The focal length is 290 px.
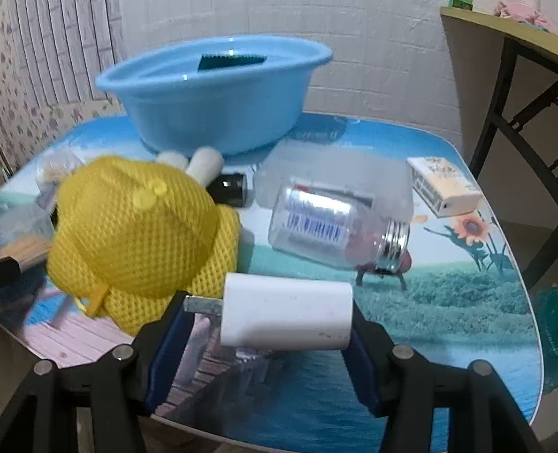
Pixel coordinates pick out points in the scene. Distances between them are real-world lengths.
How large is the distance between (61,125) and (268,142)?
3.844 ft

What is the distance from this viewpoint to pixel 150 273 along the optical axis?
12.7 centimetres

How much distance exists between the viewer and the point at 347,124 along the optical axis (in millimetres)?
335

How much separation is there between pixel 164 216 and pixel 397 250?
0.411 feet

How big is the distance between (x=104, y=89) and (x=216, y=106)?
10.4 cm

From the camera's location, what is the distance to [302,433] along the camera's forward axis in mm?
105

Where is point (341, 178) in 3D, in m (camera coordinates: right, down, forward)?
(0.043, -0.032, 0.191)

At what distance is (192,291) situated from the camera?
14.2 cm

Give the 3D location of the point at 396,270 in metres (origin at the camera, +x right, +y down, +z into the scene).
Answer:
(0.070, 0.026, 0.160)

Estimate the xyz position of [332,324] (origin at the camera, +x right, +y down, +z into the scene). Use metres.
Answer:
(0.018, 0.033, 0.091)

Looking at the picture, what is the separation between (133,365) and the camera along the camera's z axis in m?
0.067

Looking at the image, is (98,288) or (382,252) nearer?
(98,288)

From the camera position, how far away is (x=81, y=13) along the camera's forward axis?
1.889 feet

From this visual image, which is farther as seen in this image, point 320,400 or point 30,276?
point 30,276

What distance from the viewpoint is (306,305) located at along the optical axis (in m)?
0.093

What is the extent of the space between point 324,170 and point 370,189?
3.5 centimetres

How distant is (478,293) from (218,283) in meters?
0.167

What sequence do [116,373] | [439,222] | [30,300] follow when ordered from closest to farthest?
[116,373] < [30,300] < [439,222]

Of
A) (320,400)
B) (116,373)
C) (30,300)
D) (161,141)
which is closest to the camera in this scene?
(116,373)

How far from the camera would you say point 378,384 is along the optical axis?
0.067 metres

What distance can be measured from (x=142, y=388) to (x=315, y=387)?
0.289 ft

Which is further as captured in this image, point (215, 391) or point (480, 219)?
point (480, 219)

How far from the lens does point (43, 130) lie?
94.1 centimetres
